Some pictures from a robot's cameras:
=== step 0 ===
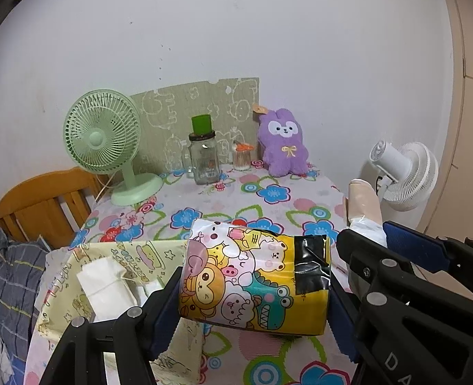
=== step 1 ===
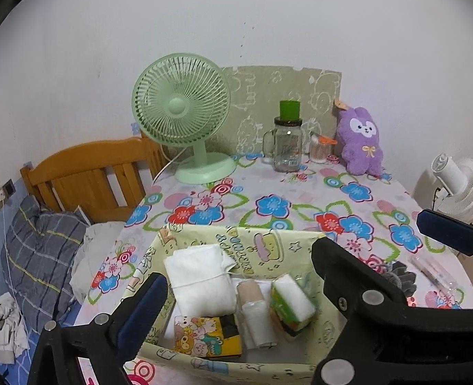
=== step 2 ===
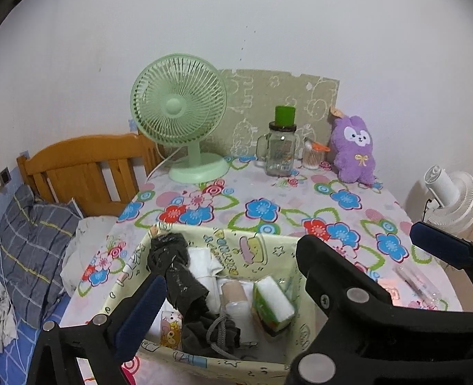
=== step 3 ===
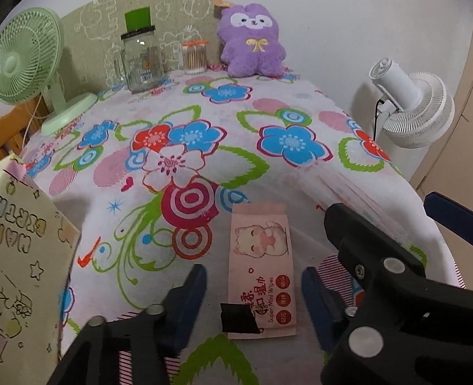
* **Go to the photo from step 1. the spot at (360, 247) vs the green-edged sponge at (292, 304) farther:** The spot at (360, 247)
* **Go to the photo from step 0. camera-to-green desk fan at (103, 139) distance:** 41 cm
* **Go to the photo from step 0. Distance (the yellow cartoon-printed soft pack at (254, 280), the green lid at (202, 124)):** 50 cm
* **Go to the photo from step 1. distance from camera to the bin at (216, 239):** 25 cm
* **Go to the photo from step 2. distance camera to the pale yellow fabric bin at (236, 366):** 12 cm
